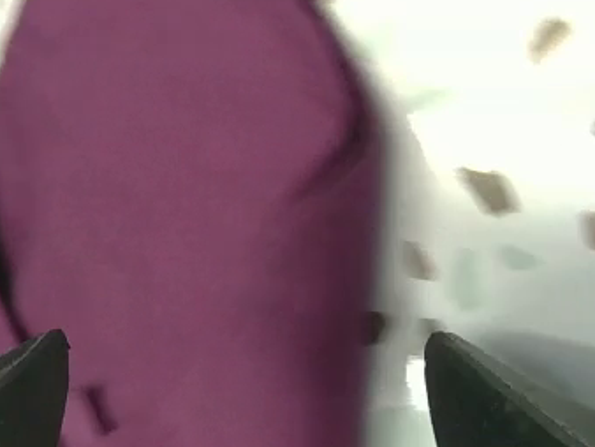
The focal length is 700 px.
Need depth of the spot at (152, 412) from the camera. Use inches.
Estimated at 9.3 in.
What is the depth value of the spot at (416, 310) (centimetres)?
Approximately 16.3 cm.
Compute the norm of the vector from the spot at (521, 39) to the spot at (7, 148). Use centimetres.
Looks like 25.7 cm.
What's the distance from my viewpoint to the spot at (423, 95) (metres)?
0.160 m.
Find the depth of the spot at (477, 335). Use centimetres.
Around 15.2 cm.
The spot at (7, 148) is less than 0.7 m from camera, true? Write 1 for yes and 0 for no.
1
